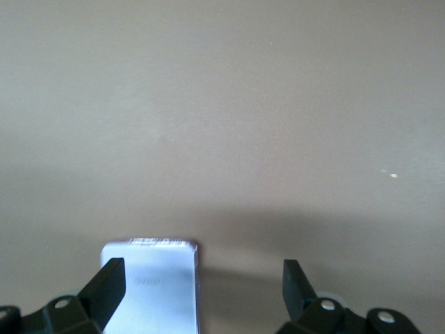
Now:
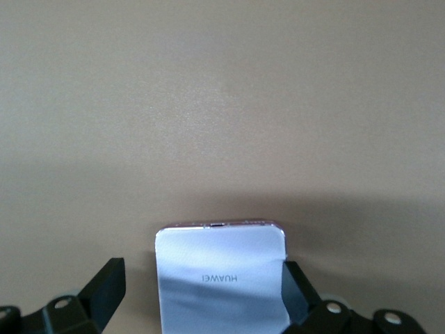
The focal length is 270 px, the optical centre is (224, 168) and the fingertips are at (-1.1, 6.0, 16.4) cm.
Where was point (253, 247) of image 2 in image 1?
[171, 260]
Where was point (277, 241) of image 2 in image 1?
[188, 256]
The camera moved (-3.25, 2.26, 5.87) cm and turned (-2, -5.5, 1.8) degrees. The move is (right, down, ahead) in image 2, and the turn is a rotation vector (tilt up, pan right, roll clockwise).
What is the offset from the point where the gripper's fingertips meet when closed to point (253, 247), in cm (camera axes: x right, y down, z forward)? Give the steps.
Same point in image 1: (171, 260)
Lens distortion: small
With the camera's turn undone = (171, 260) rotated by (2, 5.5, -1.8) degrees = (201, 250)
Disparity in x = 201 − 253 = -52 px
Pixels from centre = 201 − 224 = -23 px
Depth = (focal length × move right − pixels from centre × move ahead) ÷ disparity = (270 × (-3.25) − (-23) × 5.87) ÷ (-52) = (-877.5 − (-135.01)) ÷ (-52) = -742.49 ÷ (-52) = 14.3 cm
Right of the camera = (x − centre x) × depth ÷ focal length = (253 − 224) × 14.3 ÷ 270 = 1.5 cm
Down from the camera = (y − centre y) × depth ÷ focal length = (247 − 168) × 14.3 ÷ 270 = 4.2 cm
From the fingertips = (right, down, depth) − fingertips = (1.5, 4.2, 14.3) − (-1.1, 6.0, 16.4) = (2.6, -1.8, -2.1) cm
Would the fingertips close on that exact spot? no
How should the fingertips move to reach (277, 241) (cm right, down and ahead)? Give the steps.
Same point in image 1: (188, 256)
Lens distortion: small
With the camera's turn undone = (188, 256) rotated by (2, 5.5, -1.8) degrees = (217, 246)
Disparity in x = 217 − 277 = -60 px
Pixels from centre = 217 − 224 = -7 px
Depth = (focal length × move right − pixels from centre × move ahead) ÷ disparity = (270 × (-3.25) − (-7) × 5.87) ÷ (-60) = (-877.5 − (-41.09)) ÷ (-60) = -836.41 ÷ (-60) = 13.9 cm
Right of the camera = (x − centre x) × depth ÷ focal length = (277 − 224) × 13.9 ÷ 270 = 2.7 cm
Down from the camera = (y − centre y) × depth ÷ focal length = (241 − 168) × 13.9 ÷ 270 = 3.8 cm
From the fingertips = (right, down, depth) − fingertips = (2.7, 3.8, 13.9) − (-1.1, 6.0, 16.4) = (3.8, -2.2, -2.5) cm
Would the fingertips close on that exact spot? no
